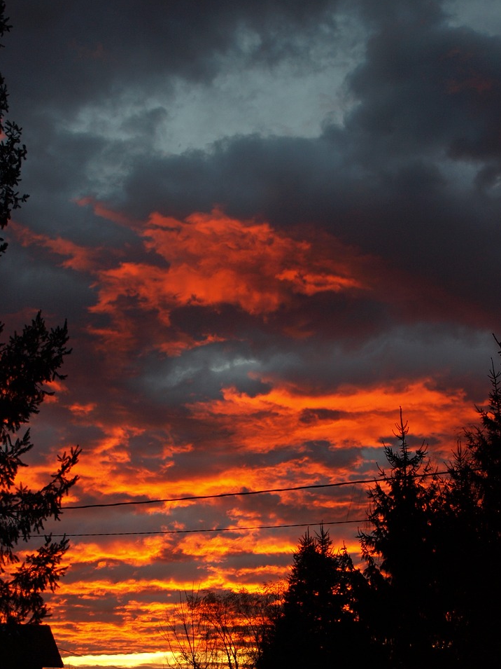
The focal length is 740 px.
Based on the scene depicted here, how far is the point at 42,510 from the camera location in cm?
1348

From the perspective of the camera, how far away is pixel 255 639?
45194 mm

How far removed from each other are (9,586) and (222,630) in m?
36.4

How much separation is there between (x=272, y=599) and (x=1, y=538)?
38738mm

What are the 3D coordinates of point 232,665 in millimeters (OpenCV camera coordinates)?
(-1108, 20627, 45089)

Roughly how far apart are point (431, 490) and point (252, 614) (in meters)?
28.7

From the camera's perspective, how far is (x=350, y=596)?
72.1 ft

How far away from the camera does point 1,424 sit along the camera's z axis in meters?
13.5

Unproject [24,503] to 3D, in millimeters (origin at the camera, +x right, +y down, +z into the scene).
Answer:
(-4173, 3106, 13441)

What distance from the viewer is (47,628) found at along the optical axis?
2995 centimetres

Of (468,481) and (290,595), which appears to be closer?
(468,481)

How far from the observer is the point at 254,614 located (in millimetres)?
48039

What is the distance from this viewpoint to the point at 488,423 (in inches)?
1001

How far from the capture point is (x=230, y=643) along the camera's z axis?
46.5 metres

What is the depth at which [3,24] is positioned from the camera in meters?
16.1

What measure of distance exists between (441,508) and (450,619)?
3461mm

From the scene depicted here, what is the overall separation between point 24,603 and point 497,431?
16.7 metres

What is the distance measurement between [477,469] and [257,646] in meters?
22.9

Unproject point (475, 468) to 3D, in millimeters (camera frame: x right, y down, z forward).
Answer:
(7517, 4466, 24606)

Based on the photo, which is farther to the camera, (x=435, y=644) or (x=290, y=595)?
(x=290, y=595)
